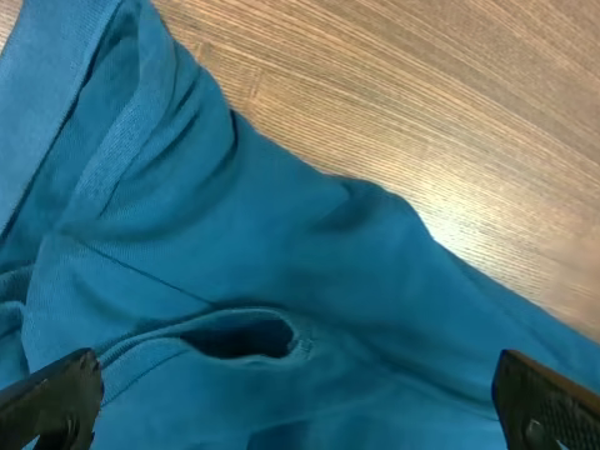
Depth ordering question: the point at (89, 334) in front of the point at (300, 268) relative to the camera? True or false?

True.

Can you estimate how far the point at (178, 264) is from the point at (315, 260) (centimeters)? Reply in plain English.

Straight-line distance, the point at (315, 260) to the point at (178, 264): 8.2 cm.

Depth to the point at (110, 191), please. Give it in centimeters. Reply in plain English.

The distance from the camera to the point at (110, 191) comes out to 19.5 cm.

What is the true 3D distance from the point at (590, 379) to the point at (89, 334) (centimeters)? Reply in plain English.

The point at (590, 379) and the point at (89, 334) sit about 45.4 cm from each other.

